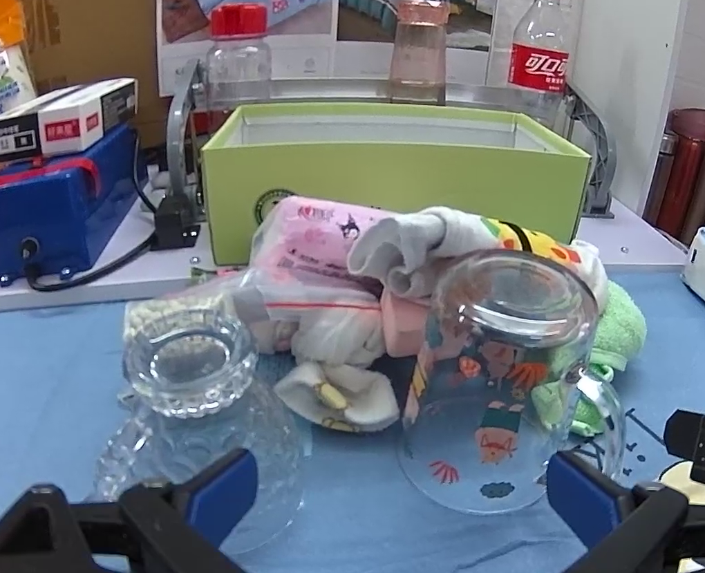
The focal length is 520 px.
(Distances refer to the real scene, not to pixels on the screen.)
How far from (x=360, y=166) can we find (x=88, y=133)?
0.763 ft

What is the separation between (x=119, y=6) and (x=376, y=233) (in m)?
0.488

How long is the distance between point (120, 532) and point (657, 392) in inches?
11.82

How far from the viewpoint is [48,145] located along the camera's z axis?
0.359 meters

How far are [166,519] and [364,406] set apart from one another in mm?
168

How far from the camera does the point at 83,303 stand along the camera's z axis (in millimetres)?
349

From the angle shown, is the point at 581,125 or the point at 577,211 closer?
the point at 577,211

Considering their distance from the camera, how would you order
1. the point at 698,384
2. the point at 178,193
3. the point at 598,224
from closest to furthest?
the point at 698,384 < the point at 178,193 < the point at 598,224

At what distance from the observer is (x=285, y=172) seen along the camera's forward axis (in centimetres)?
33.4

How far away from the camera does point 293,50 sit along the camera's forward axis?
539mm

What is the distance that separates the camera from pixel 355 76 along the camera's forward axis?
1.867 ft

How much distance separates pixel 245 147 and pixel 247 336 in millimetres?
174

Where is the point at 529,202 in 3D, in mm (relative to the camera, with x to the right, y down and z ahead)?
(126, -62, 353)

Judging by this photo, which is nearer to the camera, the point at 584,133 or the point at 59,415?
the point at 59,415

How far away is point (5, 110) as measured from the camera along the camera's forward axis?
451 mm

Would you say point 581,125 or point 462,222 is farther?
point 581,125

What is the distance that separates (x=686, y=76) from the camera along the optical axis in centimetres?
60.9

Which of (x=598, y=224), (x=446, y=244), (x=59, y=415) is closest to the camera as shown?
(x=446, y=244)

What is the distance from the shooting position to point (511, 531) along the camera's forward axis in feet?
0.642

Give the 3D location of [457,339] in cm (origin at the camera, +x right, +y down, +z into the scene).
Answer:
(3.7, 1.9, 18.0)

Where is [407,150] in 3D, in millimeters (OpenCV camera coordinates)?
(35, -90, 331)

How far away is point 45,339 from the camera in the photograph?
12.29 inches

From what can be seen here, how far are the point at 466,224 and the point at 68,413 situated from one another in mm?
235
